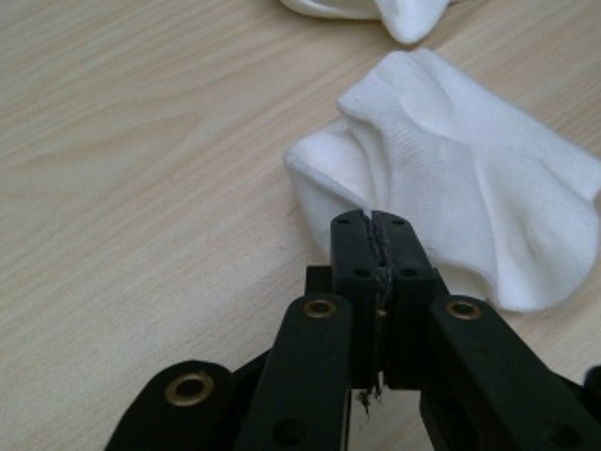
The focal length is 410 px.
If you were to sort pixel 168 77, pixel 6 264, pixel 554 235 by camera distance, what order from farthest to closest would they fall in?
pixel 168 77, pixel 6 264, pixel 554 235

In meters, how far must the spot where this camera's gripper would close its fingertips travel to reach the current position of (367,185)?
0.023

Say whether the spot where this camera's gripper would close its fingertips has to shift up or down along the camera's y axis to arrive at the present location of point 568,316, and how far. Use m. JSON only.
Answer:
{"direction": "down", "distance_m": 0.020}

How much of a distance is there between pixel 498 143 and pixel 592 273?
0.168 feet

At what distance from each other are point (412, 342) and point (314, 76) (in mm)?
134

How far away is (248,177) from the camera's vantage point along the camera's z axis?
0.151 metres

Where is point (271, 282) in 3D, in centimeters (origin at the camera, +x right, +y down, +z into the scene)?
(-0.9, 1.8, 13.2)

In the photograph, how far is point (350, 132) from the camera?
133 millimetres

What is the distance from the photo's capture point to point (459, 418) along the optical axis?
0.202 ft

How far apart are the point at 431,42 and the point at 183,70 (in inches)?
4.32

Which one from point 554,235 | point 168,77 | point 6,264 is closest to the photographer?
point 554,235

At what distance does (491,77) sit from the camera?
0.537 ft

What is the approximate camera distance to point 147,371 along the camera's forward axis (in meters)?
0.123

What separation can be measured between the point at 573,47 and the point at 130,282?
0.662 feet

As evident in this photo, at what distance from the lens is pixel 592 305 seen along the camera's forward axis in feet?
0.387

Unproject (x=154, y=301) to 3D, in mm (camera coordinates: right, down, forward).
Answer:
(-46, 24, 133)

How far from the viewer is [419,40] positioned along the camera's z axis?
0.178 meters

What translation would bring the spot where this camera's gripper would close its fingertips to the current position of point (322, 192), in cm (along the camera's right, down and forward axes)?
(-1.2, -1.7, 0.5)

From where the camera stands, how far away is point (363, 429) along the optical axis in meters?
0.110

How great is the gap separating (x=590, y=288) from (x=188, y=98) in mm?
164

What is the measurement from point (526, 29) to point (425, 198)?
4.89 inches

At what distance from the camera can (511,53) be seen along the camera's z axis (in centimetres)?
17.0

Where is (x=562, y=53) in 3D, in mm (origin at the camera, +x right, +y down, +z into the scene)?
(114, -75, 167)

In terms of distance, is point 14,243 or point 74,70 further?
point 74,70

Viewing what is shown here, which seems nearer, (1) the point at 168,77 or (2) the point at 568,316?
(2) the point at 568,316

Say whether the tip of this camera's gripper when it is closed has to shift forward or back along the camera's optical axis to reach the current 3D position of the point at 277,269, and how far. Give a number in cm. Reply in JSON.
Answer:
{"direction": "forward", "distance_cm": 2.1}

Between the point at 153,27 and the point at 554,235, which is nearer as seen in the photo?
the point at 554,235
